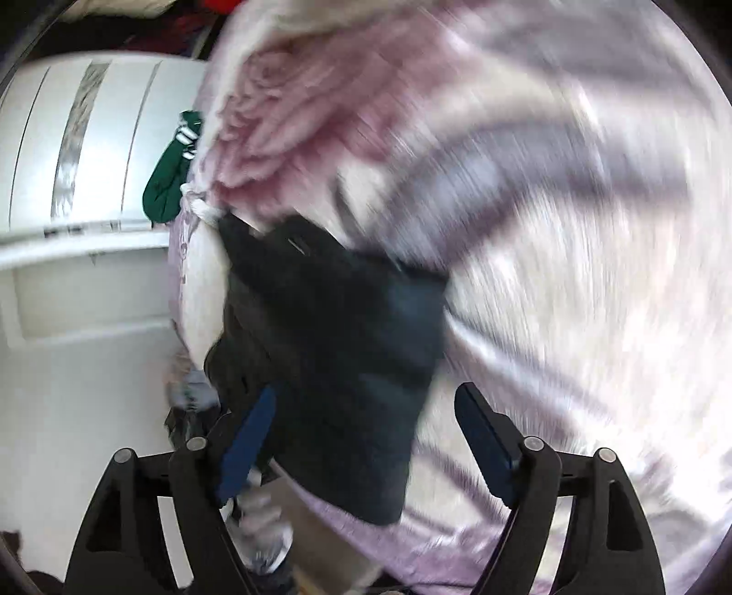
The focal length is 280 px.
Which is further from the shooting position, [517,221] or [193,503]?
[517,221]

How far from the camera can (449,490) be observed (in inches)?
7.26

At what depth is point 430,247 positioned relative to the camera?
0.18 metres

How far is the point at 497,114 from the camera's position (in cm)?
13.5

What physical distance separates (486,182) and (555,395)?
13.6 centimetres

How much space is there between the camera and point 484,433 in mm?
82

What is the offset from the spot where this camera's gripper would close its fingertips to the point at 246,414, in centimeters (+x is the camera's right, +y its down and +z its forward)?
(-4.1, -0.1, -4.2)

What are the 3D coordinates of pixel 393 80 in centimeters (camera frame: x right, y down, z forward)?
(2.5, -18.8, 17.5)

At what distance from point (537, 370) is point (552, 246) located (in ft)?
0.24

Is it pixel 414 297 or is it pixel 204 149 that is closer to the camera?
pixel 414 297

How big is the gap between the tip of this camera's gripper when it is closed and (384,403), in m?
0.08

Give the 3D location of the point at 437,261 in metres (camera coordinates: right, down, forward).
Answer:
(0.049, -0.032, 0.179)

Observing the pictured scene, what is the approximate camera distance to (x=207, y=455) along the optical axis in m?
0.07

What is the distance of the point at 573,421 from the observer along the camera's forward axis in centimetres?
12.7

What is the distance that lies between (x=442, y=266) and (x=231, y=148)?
0.39 metres

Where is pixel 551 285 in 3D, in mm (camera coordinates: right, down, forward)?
(107, -14, 134)

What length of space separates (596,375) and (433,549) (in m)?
0.22

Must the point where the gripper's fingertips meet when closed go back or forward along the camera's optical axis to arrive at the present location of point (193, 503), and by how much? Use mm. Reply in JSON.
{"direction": "back", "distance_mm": 82}

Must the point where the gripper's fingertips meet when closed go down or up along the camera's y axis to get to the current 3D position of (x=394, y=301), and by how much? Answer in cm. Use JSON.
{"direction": "up", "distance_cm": 4.3}

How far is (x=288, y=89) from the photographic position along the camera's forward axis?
261 millimetres

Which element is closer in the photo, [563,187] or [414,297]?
[563,187]

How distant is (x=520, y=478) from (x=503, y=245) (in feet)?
0.42

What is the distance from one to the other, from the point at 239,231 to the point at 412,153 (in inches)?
10.05

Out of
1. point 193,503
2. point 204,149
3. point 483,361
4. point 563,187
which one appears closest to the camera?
point 193,503

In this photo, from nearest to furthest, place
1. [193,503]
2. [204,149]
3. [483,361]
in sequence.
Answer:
[193,503], [483,361], [204,149]

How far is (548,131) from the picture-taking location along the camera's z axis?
0.12 metres

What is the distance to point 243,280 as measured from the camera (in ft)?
1.01
